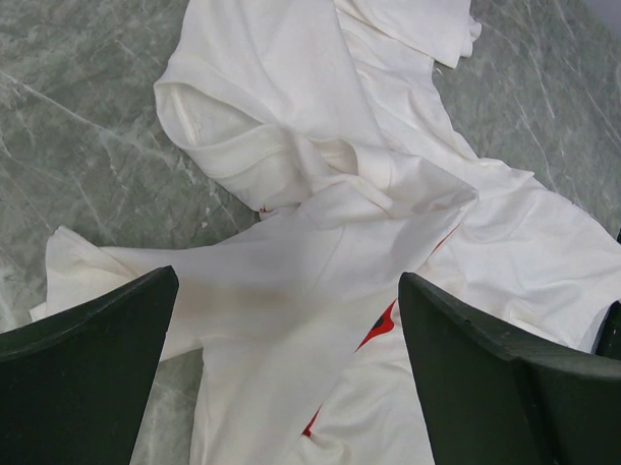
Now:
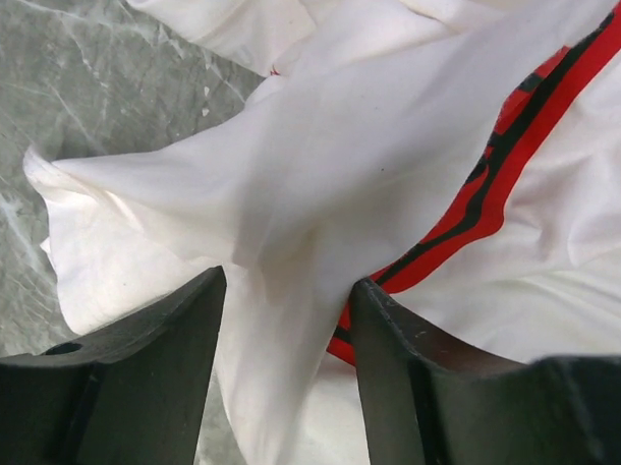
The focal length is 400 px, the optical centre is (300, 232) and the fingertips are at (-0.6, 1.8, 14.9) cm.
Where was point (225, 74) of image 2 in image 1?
[223, 202]
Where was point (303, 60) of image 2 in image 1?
[305, 210]
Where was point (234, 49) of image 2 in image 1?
[241, 189]
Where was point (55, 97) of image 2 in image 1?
[76, 187]
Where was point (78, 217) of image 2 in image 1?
[84, 290]
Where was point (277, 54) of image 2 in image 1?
[264, 198]
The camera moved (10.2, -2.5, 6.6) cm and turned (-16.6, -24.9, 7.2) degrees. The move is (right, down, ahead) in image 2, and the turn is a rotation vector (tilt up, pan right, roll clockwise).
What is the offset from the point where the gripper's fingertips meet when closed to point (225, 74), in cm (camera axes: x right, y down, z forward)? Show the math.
Match in image 1: (223, 202)
Lens distortion: small
Corrected for the turn = (223, 202) rotated by (16.6, 24.9, -7.2) degrees = (390, 76)
Shift in x = 390 - 225 = 165 px
Pixels from centre = 390 - 300 = 90 px
Depth = (focal length * move right - pixels from centre * move ahead) / shift = (400 * 10.2 - 90 * 6.6) / 165 = (4080 - 594) / 165 = 3486 / 165 = 21.1 cm
Right of the camera = (x - centre x) * depth / focal length = (225 - 300) * 21.1 / 400 = -4.0 cm
Down from the camera = (y - centre y) * depth / focal length = (74 - 232) * 21.1 / 400 = -8.3 cm
Offset = (right, down, depth) - fingertips = (-4.0, -8.3, 21.1) - (-0.6, 1.8, 14.9) = (-3.4, -10.1, 6.2) cm
Between the fingers? no
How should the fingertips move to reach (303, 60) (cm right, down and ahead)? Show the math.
Match in image 1: (305, 210)
Lens distortion: small
Corrected for the turn = (305, 210) rotated by (16.6, 24.9, -7.2) degrees = (488, 64)
Shift in x = 488 - 303 = 185 px
Pixels from centre = 488 - 300 = 188 px
Depth = (focal length * move right - pixels from centre * move ahead) / shift = (400 * 10.2 - 188 * 6.6) / 185 = (4080 - 1240.8) / 185 = 2839.2 / 185 = 15.3 cm
Right of the camera = (x - centre x) * depth / focal length = (303 - 300) * 15.3 / 400 = 0.1 cm
Down from the camera = (y - centre y) * depth / focal length = (60 - 232) * 15.3 / 400 = -6.6 cm
Offset = (right, down, depth) - fingertips = (0.1, -6.6, 15.3) - (-0.6, 1.8, 14.9) = (0.7, -8.4, 0.4) cm
Between the fingers? no
